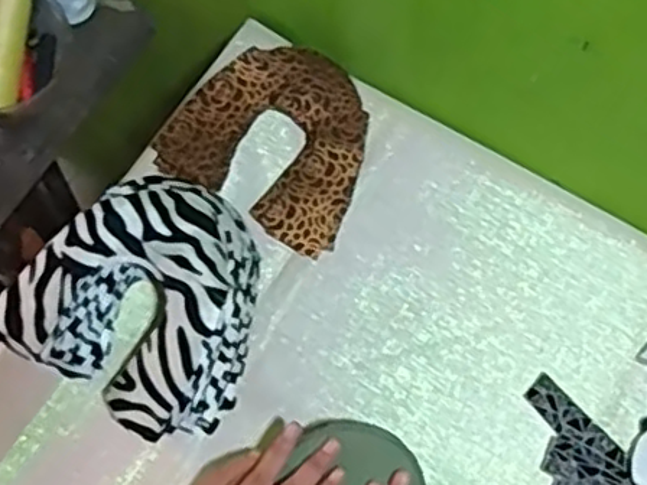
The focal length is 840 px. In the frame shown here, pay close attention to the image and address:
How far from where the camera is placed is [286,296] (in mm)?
674

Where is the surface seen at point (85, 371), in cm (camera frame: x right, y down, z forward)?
(-18.0, 9.8, 62.7)

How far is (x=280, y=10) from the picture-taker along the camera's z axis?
2.388ft

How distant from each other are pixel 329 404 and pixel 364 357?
0.155 feet

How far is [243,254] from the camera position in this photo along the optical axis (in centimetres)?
63.0

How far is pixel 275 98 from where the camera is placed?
2.315ft

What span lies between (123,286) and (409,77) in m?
0.290

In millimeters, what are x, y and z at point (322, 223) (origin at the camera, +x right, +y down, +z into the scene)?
(-1, -16, 687)

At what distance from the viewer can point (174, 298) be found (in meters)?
0.601

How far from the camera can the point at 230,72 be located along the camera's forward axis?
2.286 ft

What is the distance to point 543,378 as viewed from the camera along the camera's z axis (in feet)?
2.161

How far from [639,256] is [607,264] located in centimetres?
2.8

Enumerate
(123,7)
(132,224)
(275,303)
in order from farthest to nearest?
(123,7), (275,303), (132,224)

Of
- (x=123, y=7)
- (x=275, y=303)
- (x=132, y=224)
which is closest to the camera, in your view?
(x=132, y=224)

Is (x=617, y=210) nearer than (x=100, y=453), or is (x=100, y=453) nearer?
(x=100, y=453)

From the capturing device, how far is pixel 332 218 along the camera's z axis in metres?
0.690

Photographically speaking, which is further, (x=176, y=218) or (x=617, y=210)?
(x=617, y=210)

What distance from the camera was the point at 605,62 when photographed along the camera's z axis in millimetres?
571

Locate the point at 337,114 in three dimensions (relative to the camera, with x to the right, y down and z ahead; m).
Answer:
(0.011, -0.107, 0.699)

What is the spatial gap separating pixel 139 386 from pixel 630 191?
0.410m

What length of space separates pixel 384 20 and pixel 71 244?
11.68 inches

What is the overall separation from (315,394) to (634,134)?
0.307 m

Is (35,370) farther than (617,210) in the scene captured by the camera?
No
